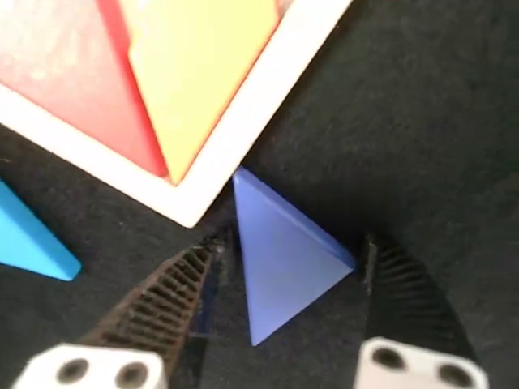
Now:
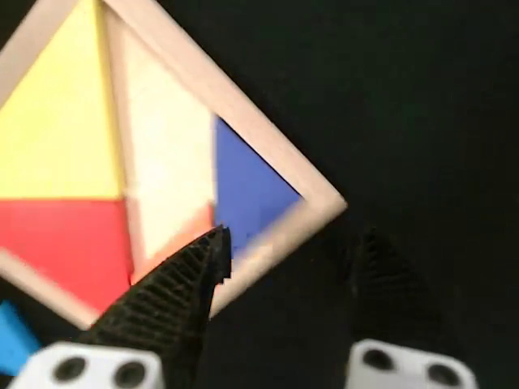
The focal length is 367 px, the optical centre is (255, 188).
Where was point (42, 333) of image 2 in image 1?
[40, 192]
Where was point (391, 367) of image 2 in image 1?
on the gripper
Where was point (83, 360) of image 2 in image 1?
on the gripper
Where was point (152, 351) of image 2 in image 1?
on the gripper
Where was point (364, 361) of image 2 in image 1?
on the gripper
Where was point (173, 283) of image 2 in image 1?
on the gripper
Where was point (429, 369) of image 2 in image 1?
on the gripper
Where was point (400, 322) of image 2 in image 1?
on the gripper
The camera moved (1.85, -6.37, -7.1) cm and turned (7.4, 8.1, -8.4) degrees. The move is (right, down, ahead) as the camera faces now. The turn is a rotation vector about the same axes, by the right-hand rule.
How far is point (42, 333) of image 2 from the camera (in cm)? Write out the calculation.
Same point in image 1: (40, 192)
Lens distortion: small
With the camera's turn undone = (40, 192) rotated by (-7.4, -8.1, 8.4) degrees = (-39, 203)
Shift in y = 203 - 333 = -130 px
Pixels from centre = 203 - 188 = 15 px
Depth = (focal length * move down - pixels from centre * move ahead) / shift = (367 * (-6.37) - 15 * (-7.1)) / (-130) = (-2337.79 - (-106.5)) / (-130) = -2231.29 / (-130) = 17.2 cm
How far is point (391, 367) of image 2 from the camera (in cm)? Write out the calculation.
Same point in image 1: it moves with the camera, so can't triangulate
Depth ~ 7.3 cm
